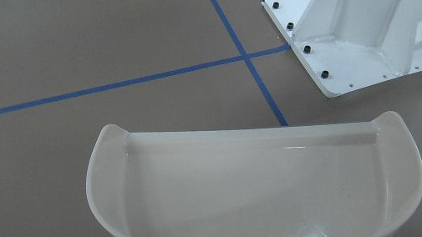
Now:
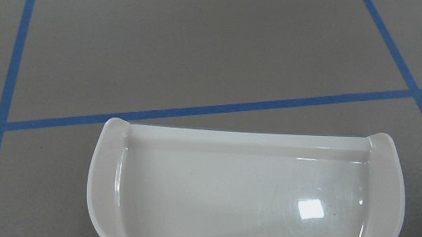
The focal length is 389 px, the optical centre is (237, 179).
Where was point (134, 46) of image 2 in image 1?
[59, 52]
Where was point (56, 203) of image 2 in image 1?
[31, 152]
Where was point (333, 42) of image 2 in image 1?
[193, 32]
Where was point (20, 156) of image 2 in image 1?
[0, 131]
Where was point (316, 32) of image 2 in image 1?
[181, 27]
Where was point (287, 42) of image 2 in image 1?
[162, 36]
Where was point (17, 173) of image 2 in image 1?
[0, 140]
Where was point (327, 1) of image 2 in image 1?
[187, 5]
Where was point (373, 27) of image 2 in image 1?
[218, 19]
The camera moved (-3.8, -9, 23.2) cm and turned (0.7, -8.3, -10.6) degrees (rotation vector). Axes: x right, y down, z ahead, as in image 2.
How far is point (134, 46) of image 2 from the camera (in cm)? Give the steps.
Same point in image 1: (59, 52)
Lens distortion: small
Corrected for the turn = (59, 52) rotated by (-0.7, 8.3, 10.6) degrees = (148, 39)
Shift in x = 148 - 134 = 14 px
Pixels from centre = 148 - 237 = -89 px
Depth = (focal length * move right - pixels from centre * move ahead) / shift = (389 * (-3.8) - (-89) * 23.2) / 14 = (-1478.2 - (-2064.8)) / 14 = 586.6 / 14 = 41.9 cm
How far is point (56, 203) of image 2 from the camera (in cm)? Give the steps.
Same point in image 1: (31, 152)
Lens distortion: small
Corrected for the turn = (31, 152) rotated by (-0.7, 8.3, 10.6) degrees = (106, 128)
Shift in y = 128 - 203 = -75 px
Pixels from centre = 128 - 179 = -51 px
Depth = (focal length * move down - pixels from centre * move ahead) / shift = (389 * (-9) - (-51) * 23.2) / (-75) = (-3501 - (-1183.2)) / (-75) = -2317.8 / (-75) = 30.9 cm
